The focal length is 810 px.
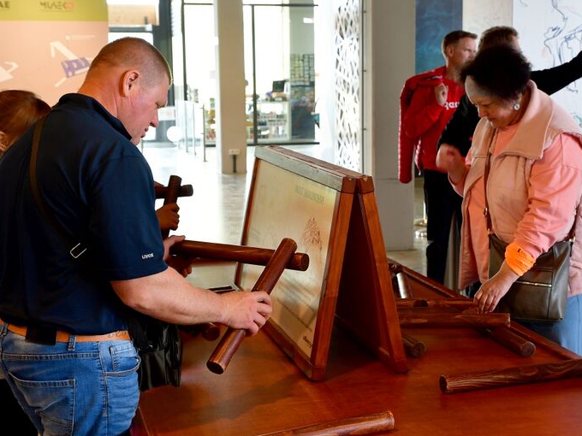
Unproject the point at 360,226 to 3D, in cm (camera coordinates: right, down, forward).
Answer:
(15, 2, 169)

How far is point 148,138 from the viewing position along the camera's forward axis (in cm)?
1814

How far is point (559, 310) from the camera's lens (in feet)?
7.50

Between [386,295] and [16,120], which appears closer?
[386,295]

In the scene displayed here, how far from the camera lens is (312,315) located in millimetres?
1750

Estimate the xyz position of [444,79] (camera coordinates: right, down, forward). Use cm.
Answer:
(97, -87, 514)

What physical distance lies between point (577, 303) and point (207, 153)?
14.3 m

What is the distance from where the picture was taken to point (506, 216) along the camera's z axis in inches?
91.1

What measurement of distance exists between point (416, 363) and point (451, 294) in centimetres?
59

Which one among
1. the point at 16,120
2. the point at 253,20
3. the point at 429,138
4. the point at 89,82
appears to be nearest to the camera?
the point at 89,82

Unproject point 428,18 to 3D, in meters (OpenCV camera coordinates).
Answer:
(2.11, -3.07, 12.52)

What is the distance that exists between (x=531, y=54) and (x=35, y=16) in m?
2.90

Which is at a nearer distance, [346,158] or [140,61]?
[140,61]

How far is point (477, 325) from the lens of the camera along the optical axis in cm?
200

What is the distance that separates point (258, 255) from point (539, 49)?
3.59 meters

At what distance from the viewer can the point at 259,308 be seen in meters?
1.58

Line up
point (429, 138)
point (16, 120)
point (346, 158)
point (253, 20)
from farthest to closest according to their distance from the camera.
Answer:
point (253, 20) → point (346, 158) → point (429, 138) → point (16, 120)

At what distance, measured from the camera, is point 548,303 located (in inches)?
89.0

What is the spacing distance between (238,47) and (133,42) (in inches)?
455

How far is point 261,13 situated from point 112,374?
54.4ft

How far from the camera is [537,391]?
1.64 metres

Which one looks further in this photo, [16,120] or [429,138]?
[429,138]

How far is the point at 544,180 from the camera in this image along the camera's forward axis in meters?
2.16
